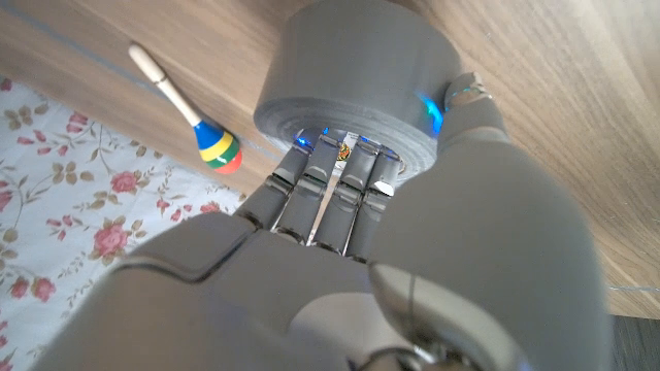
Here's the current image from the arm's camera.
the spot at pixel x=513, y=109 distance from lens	20.7 centimeters
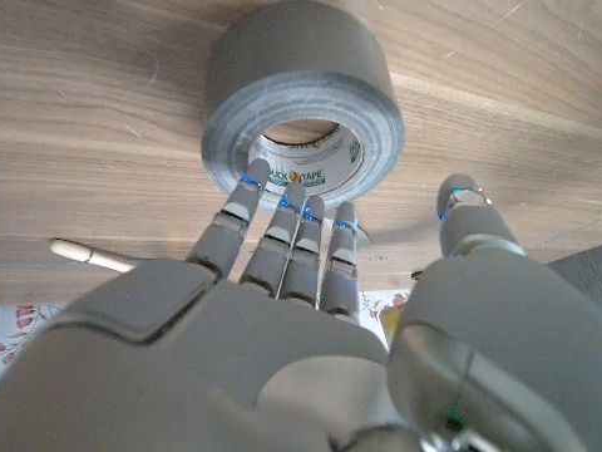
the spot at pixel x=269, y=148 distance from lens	22.9 centimeters
